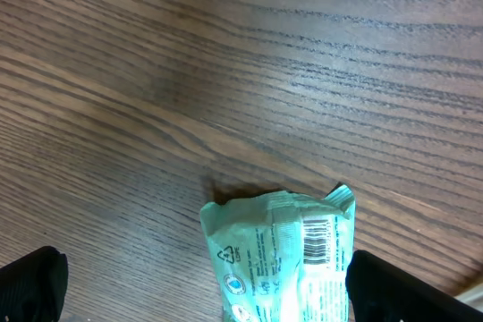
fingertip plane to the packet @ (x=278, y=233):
2 inches.
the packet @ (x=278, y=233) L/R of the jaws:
Right.
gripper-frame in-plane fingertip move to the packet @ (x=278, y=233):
2 inches right, 1 inch down.
